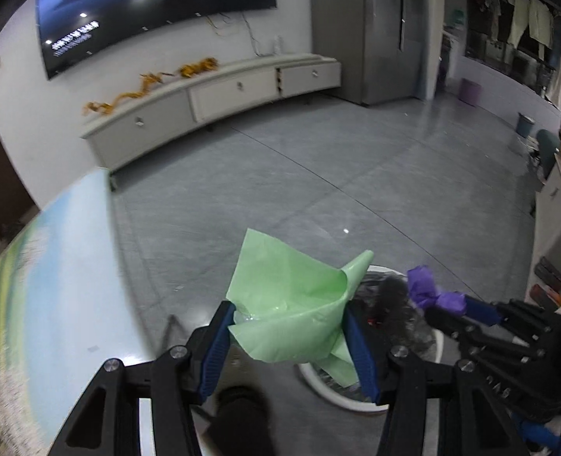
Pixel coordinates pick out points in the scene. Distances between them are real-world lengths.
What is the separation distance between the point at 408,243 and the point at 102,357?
2.763ft

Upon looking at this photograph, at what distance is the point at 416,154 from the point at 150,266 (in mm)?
1405

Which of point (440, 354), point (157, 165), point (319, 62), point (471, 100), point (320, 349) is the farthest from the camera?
point (471, 100)

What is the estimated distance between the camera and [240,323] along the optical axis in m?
0.10

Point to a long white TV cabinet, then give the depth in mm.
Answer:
(215, 97), 1225 mm

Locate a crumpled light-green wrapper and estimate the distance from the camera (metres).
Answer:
[289, 308], 0.104 metres

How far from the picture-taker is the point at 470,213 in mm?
817

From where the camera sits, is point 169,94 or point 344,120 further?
point 344,120

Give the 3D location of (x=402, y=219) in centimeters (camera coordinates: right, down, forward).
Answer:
(45.4, -3.6, 81.4)

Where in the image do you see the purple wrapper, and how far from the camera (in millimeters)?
[426,288], 167 millimeters

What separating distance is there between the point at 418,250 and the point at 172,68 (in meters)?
1.63

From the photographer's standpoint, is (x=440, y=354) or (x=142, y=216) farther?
(x=142, y=216)

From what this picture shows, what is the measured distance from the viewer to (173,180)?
110.7cm

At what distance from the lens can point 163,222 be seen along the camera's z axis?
0.91 metres

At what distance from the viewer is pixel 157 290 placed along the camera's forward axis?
68.9 cm

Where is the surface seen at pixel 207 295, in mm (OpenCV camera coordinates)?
(-218, 197, 669)

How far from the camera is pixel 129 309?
0.536 feet

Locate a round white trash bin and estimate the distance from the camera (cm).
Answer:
(438, 349), 26.6 cm

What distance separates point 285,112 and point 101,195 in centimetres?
153.6

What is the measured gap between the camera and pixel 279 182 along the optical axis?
3.291 feet

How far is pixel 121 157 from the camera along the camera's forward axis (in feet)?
3.49
